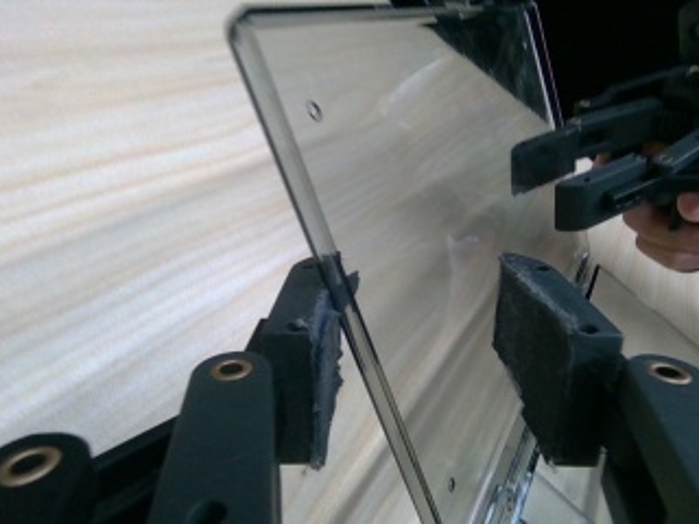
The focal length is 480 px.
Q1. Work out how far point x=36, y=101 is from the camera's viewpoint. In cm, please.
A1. About 21 centimeters

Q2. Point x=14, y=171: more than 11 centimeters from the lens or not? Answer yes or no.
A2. Yes

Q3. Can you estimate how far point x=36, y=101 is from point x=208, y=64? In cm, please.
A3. About 10 centimeters

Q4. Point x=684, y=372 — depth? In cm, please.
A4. About 6 centimeters

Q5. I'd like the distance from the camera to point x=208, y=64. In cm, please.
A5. About 28 centimeters

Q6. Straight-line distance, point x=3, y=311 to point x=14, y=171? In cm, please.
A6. About 6 centimeters

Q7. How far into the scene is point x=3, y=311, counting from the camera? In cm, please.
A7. About 15 centimeters

